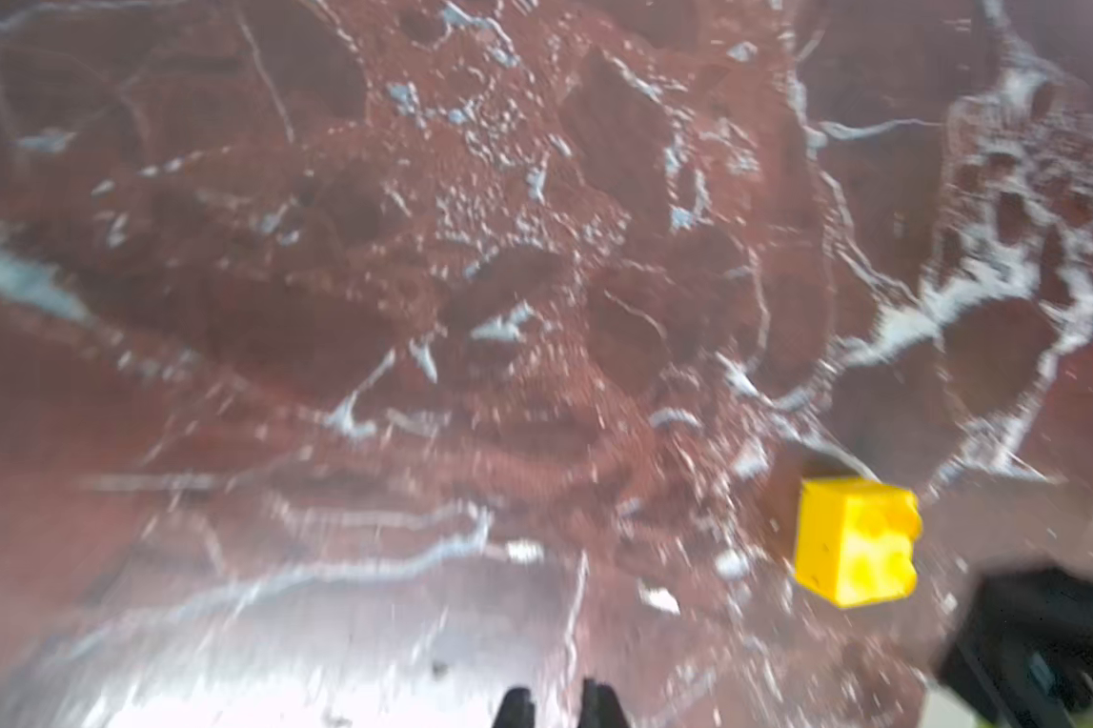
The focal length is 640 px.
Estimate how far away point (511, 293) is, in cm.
16.3
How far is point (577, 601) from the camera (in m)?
0.180
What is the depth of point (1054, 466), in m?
0.280
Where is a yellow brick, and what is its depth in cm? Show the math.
Pixel: (860, 516)
Edges: (797, 537), (911, 548)
Size in pixels = √((911 − 797)² + (548 − 537)²) = 115 px
Actual size ≈ 3.6 cm
Depth = focal length × actual size ÷ size in pixels = 640 × 3.6 ÷ 115 = 20.0 cm
